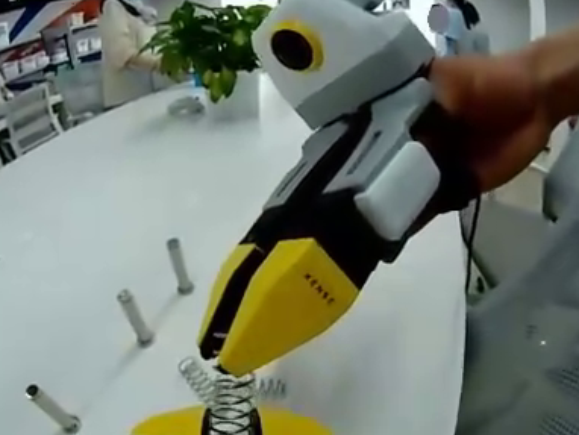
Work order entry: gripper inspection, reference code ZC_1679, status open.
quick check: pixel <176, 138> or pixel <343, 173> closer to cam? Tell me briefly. For pixel <176, 138> versus pixel <343, 173>, closer to the camera is pixel <343, 173>.
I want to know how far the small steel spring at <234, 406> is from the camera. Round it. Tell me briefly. The small steel spring at <234, 406> is at a depth of 0.10 m.
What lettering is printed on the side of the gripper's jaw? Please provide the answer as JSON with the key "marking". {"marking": "XENSE"}
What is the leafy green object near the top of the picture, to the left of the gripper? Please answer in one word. Plant
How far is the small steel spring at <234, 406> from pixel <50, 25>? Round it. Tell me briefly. As the crow flies, the small steel spring at <234, 406> to pixel <50, 25> is 6.43 m.
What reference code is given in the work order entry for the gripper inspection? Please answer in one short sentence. The reference code is ZC_1679.
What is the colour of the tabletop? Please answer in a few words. White.
